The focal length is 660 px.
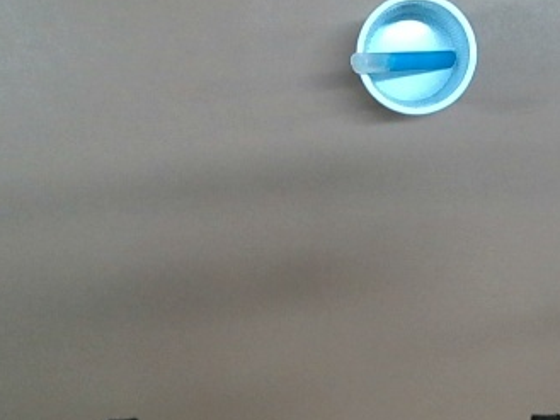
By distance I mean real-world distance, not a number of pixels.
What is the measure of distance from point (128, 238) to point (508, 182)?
0.361 meters

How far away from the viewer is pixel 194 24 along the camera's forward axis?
60.1 centimetres

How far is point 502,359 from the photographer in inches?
24.40

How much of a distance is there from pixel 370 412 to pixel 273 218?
0.217 m

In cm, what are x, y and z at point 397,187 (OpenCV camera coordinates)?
(10.9, -2.1, 60.1)

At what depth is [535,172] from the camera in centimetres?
57.6

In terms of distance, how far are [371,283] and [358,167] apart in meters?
0.112

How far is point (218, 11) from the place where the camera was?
1.950 feet

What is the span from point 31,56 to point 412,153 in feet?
1.175

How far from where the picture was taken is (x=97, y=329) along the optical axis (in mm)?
682

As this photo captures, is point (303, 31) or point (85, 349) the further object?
point (85, 349)

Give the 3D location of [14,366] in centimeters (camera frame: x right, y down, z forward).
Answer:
(-26.1, 15.5, 70.6)

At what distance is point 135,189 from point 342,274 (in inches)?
8.29

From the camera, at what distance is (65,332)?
0.688 meters

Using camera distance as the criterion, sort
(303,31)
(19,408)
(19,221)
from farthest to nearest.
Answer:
1. (19,408)
2. (19,221)
3. (303,31)

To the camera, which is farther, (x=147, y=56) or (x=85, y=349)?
(x=85, y=349)

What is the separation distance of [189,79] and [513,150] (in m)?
0.301

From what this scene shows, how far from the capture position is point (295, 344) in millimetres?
652

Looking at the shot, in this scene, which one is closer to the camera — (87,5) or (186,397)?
(87,5)

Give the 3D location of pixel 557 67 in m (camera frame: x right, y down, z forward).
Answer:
(0.246, -0.127, 0.553)

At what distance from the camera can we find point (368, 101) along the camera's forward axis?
58.9cm

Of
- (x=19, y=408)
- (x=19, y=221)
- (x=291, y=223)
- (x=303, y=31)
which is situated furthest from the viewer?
(x=19, y=408)

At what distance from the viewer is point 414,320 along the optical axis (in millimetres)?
626
